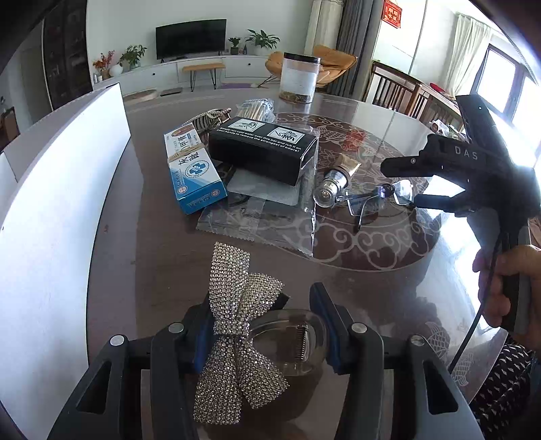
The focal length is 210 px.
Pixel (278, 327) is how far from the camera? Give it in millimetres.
108
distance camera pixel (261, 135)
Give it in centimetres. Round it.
19
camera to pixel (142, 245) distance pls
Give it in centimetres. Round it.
15
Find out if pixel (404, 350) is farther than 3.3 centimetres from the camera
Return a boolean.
True
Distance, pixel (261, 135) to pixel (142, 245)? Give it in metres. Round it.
0.15
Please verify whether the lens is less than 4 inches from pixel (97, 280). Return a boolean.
False
